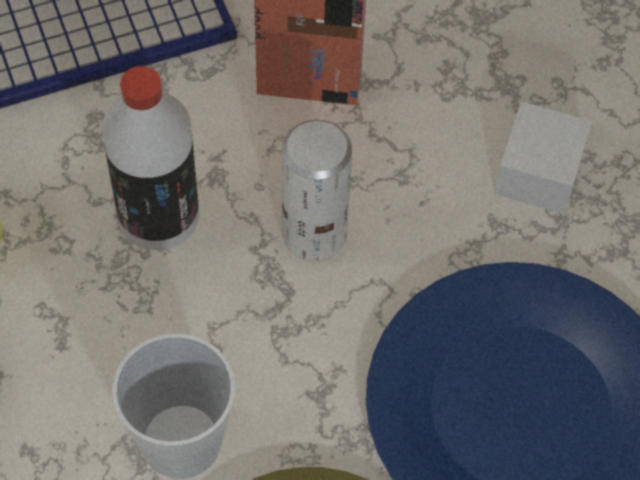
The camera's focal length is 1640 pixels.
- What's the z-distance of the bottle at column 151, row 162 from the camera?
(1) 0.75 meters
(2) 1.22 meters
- (2)
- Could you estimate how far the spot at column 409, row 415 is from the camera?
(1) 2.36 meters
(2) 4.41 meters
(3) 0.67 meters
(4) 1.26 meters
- (4)
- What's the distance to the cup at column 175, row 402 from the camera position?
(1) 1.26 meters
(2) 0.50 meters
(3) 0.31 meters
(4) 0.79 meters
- (1)
